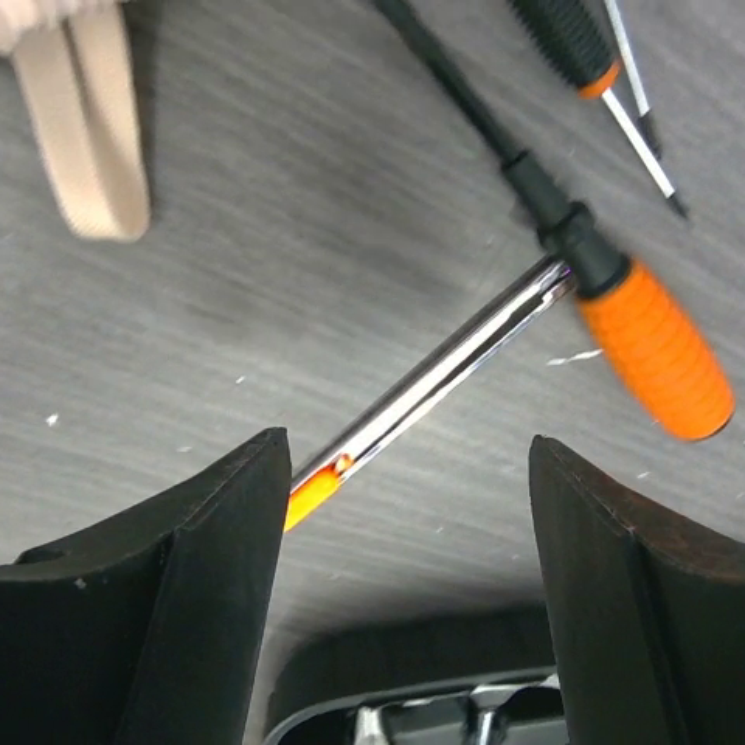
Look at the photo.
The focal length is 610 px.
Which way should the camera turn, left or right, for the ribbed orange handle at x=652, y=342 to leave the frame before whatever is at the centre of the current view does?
left
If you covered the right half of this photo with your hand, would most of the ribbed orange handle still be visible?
no
